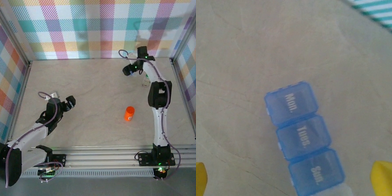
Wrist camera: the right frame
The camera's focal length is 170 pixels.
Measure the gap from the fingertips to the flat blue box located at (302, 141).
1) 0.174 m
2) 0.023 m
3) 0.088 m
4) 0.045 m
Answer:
4
